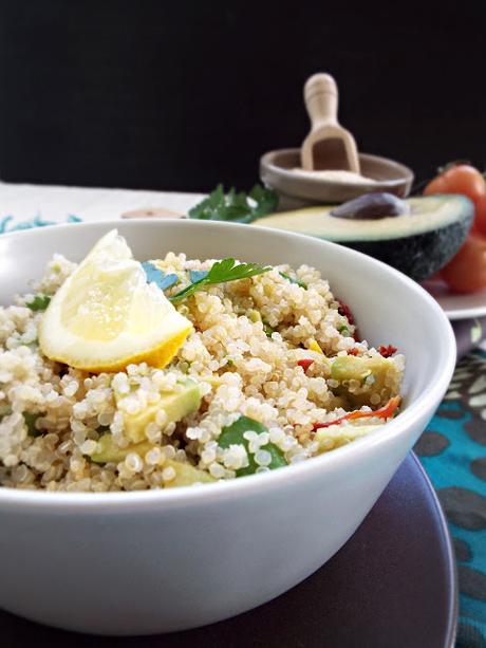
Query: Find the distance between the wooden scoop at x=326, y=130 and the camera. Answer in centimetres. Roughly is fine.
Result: 72
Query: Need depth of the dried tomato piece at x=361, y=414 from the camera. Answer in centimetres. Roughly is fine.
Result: 33
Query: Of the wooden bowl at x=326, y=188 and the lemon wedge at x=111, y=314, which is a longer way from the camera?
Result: wooden bowl
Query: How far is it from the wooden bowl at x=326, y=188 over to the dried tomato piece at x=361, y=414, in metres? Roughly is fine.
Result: 0.32
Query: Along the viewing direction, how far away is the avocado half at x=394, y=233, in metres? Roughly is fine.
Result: 0.57
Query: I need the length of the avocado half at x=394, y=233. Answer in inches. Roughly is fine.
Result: 4
